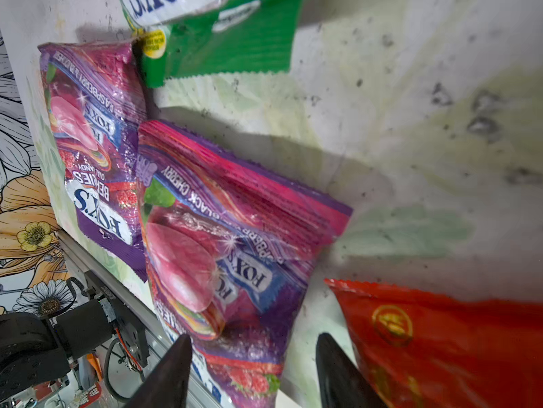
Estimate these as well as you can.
Operator: Which one is more distant from the lens: the point at 62,213 or the point at 409,253?
Robot: Farther: the point at 62,213
Operator: Which one is more distant from the lens: the point at 229,153 or the point at 21,94?
Robot: Farther: the point at 21,94
Operator: Which one is more distant from the lens: the point at 458,177 or the point at 261,387?
Robot: Farther: the point at 261,387
Operator: Depth estimate for the point at 290,214, please.
Robot: That's 3.5 in.
Operator: How far is the point at 62,213 from the point at 409,253?
Robot: Roughly 20.7 in.
Operator: What distance is there between the point at 21,94 and the point at 229,153?
Robot: I get 19.8 in.
